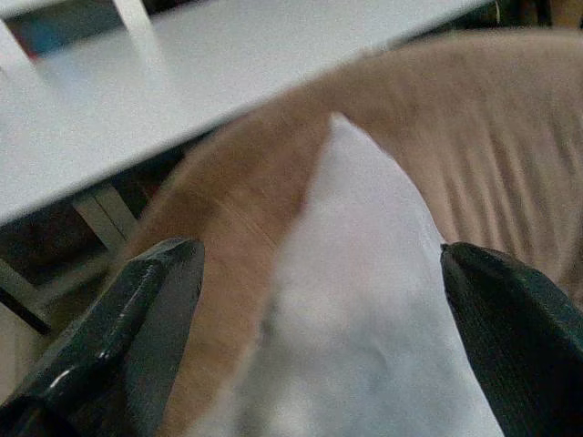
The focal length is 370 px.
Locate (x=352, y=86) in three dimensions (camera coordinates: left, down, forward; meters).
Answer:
(-0.063, -0.146, 0.408)

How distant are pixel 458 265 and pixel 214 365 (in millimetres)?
211

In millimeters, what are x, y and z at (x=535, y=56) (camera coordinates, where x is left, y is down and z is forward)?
(-280, -188, 429)

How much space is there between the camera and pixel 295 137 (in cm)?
37.6

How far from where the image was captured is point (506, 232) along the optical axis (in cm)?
42.3

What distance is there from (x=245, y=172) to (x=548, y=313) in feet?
1.025

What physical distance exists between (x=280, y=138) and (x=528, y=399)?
1.093 ft

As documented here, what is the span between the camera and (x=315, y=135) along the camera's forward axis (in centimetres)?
37.7

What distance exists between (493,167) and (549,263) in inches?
5.77

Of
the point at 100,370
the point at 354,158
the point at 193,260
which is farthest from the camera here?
the point at 354,158

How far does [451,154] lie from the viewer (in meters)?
0.399

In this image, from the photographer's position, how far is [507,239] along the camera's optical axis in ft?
1.395

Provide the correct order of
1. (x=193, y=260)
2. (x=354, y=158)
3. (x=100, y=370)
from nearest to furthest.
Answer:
(x=100, y=370) < (x=193, y=260) < (x=354, y=158)

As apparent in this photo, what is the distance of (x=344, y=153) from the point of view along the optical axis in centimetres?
35.9

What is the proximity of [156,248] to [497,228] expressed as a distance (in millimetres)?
426

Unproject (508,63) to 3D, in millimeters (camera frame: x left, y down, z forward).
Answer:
(-247, -179, 425)

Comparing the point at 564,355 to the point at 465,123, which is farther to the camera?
the point at 465,123

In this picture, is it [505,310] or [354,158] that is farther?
[354,158]

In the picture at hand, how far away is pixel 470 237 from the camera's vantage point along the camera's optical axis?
0.413 metres

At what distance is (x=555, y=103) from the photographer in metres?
0.412

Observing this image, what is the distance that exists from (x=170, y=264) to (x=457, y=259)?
7.0 centimetres

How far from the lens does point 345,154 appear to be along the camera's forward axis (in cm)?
35.8
